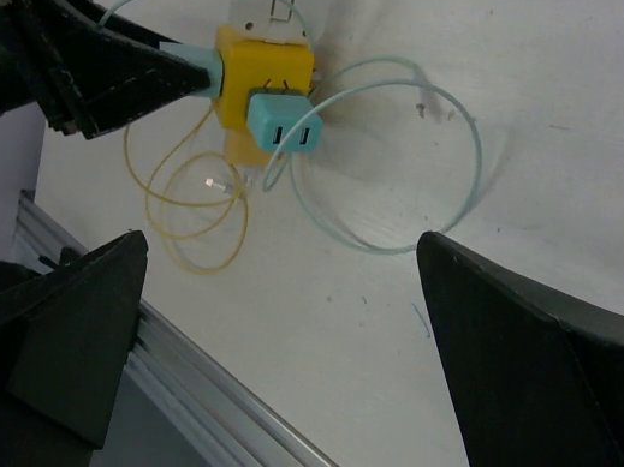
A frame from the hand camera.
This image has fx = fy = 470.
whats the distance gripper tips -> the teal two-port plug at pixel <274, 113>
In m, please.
0.158
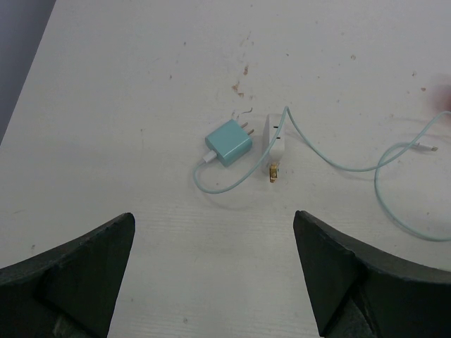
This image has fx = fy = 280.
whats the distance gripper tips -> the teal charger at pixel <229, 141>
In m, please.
0.187
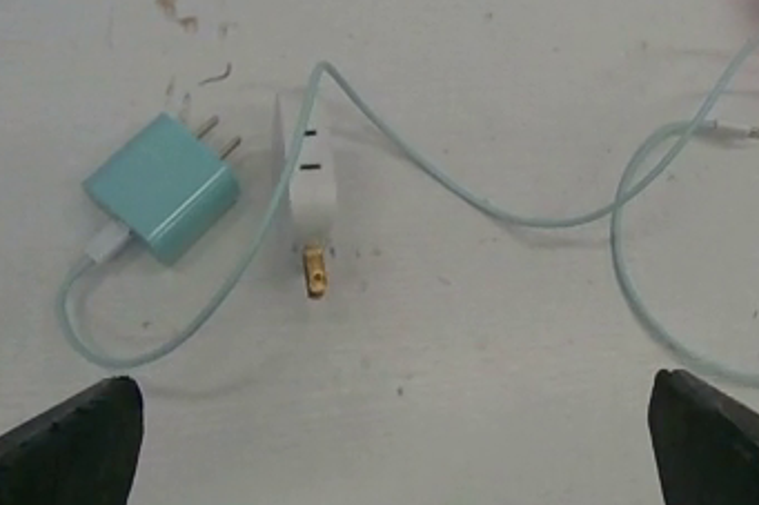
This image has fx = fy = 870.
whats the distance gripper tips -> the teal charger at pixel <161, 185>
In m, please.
0.204
